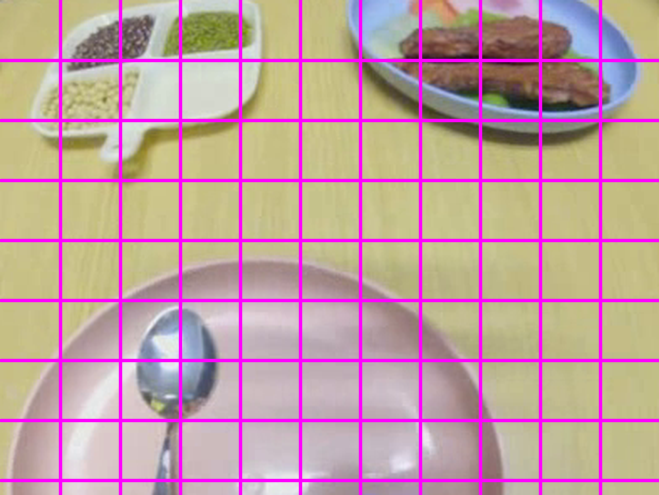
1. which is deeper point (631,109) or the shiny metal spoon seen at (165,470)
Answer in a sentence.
Point (631,109) is the more distant one.
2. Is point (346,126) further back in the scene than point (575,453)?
yes
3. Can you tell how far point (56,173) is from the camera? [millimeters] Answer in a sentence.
It's about 312 mm away.
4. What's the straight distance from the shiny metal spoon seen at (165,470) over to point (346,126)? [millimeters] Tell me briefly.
Just about 242 mm.
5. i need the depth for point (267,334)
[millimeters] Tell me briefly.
240 mm.
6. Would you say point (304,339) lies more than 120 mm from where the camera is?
yes
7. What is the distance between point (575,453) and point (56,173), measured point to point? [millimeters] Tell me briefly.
Straight line: 345 mm.
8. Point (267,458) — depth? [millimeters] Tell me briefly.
About 209 mm from the camera.
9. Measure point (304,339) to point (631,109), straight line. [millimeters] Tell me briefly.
Just about 301 mm.
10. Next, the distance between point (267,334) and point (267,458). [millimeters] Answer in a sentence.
It's about 64 mm.
